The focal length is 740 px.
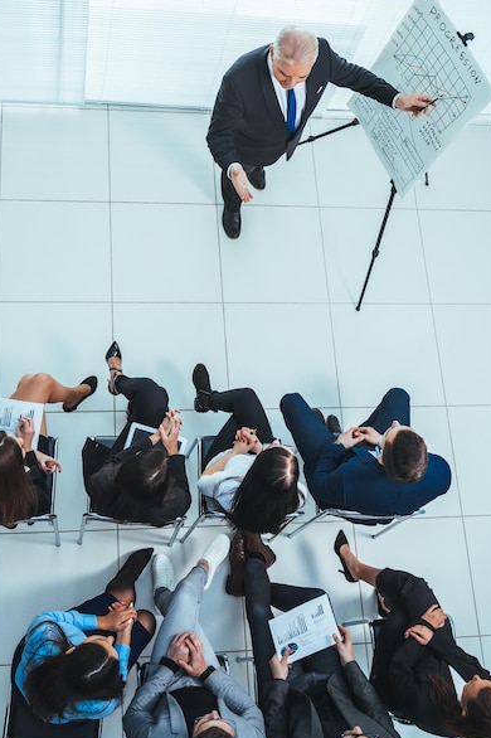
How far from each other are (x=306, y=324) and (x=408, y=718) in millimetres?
2054

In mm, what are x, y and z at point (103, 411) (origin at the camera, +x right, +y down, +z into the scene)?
(-732, 218, 3812)

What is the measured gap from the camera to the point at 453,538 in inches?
154

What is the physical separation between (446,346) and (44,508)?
243 centimetres

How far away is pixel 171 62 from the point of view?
411cm

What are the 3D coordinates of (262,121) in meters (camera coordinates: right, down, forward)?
(0.08, -1.20, 3.56)

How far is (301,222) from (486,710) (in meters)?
2.75

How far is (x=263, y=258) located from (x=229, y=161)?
857 millimetres

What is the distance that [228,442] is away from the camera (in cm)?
340

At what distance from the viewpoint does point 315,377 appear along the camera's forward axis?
4.08 m

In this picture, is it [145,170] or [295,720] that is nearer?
[295,720]

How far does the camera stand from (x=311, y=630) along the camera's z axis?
3207mm

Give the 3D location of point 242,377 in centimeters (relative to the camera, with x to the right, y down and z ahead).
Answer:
(-2, 4, 400)

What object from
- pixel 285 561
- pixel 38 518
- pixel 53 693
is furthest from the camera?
pixel 285 561

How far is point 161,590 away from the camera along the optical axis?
136 inches

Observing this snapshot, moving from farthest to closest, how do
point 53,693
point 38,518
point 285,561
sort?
1. point 285,561
2. point 38,518
3. point 53,693

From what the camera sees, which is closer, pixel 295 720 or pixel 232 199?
pixel 295 720

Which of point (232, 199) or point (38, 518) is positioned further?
point (232, 199)

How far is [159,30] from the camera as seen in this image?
389 cm

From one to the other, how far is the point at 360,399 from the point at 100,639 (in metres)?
1.95

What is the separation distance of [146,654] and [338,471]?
1.28 m

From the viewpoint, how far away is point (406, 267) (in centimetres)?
441

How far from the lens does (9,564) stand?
3.51 meters
